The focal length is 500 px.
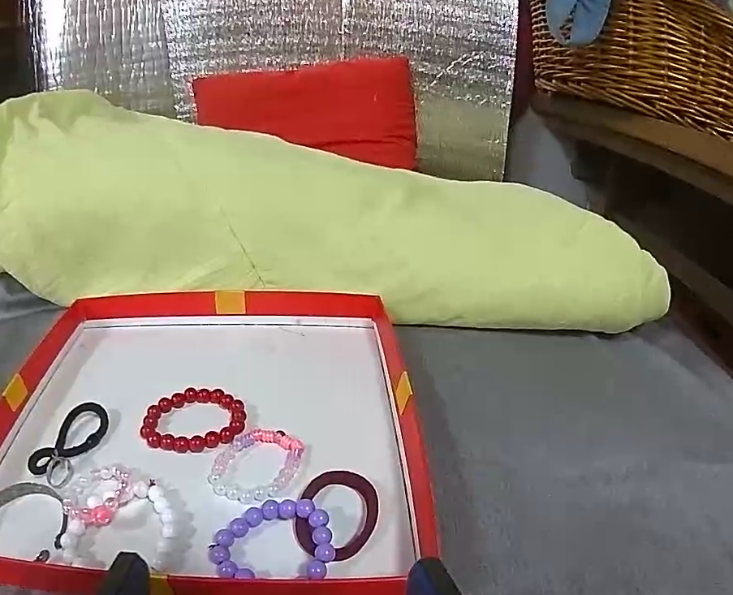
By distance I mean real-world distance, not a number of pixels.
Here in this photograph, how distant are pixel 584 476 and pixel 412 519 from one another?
0.135 metres

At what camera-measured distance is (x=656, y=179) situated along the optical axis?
0.936m

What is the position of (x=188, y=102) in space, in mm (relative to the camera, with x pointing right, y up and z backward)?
(-336, 421, -934)

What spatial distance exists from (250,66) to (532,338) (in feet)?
2.545

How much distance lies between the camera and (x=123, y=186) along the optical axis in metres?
0.416

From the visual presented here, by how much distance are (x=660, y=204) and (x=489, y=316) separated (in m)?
0.755

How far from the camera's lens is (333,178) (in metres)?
0.467

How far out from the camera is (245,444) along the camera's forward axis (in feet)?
0.908

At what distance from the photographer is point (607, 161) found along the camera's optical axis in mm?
1004

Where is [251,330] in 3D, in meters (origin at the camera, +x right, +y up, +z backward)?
(-0.094, -0.027, -0.404)

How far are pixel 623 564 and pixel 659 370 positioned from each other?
0.856ft

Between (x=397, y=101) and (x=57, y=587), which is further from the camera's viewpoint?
(x=397, y=101)

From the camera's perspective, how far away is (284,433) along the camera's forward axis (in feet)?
0.930

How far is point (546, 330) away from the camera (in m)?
0.474

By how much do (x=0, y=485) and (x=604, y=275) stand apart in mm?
519

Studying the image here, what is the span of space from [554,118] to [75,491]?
3.282 ft

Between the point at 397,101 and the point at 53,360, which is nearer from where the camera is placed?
the point at 53,360

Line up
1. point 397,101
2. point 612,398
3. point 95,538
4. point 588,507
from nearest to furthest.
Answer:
point 95,538
point 588,507
point 612,398
point 397,101

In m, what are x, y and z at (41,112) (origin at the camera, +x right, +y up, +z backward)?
(-0.369, 0.256, -0.490)

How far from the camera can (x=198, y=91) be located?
912 mm

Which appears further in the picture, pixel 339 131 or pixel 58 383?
pixel 339 131

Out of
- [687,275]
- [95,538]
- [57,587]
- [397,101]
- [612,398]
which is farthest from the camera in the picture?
[397,101]

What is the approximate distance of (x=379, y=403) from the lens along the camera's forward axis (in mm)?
331
